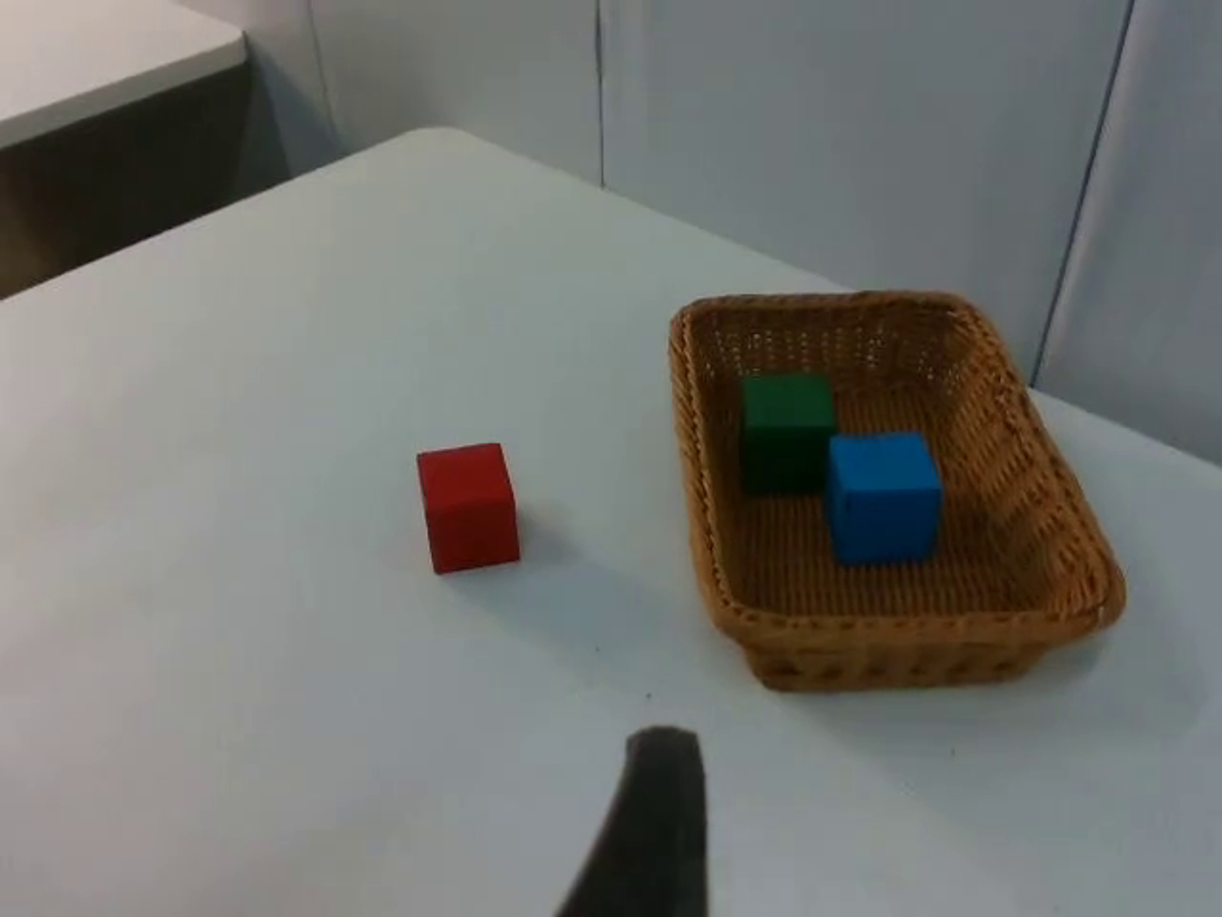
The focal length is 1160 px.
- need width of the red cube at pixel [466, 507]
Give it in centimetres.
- Approximately 4.7 centimetres.
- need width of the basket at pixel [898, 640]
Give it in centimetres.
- Approximately 20.0 centimetres.
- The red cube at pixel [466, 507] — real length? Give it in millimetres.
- Somewhere around 67 millimetres.
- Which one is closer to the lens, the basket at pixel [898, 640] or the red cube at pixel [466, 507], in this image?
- the basket
